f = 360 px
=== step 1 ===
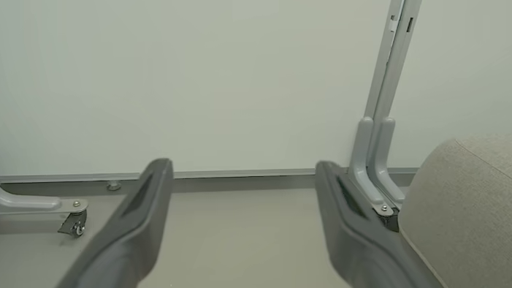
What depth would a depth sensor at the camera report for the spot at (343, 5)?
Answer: 848 mm or so.
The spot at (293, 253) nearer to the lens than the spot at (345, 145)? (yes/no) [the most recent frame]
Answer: Yes
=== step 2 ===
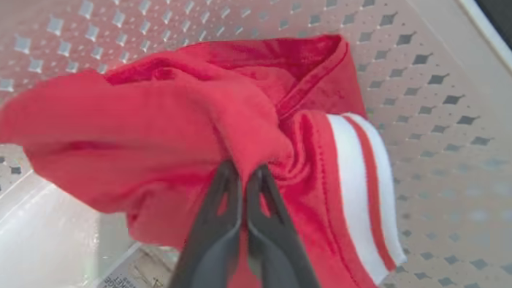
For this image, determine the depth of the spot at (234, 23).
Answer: Roughly 185 mm.
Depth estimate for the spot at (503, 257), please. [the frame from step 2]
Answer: The depth is 199 mm.
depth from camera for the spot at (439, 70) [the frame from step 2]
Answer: Its depth is about 192 mm.
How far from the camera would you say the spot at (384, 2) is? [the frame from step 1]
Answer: 867 mm.
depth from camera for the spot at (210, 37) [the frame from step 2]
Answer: It's about 181 mm away.
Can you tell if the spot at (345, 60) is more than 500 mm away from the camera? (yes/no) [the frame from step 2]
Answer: No
